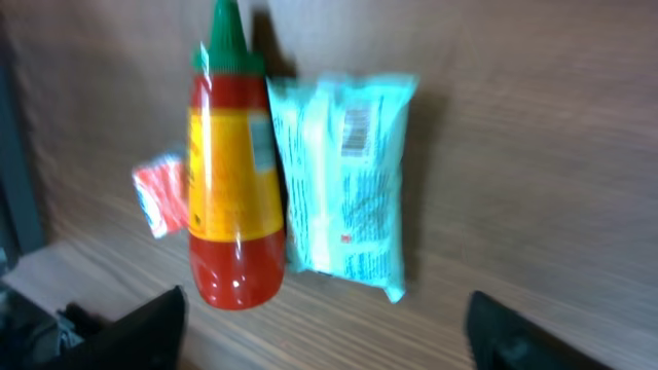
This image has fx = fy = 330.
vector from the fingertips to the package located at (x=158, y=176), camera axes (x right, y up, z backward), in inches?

[-4.8, 1.6, -5.8]

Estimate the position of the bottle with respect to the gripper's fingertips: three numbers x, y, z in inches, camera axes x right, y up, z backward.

[-2.0, 0.7, -3.8]

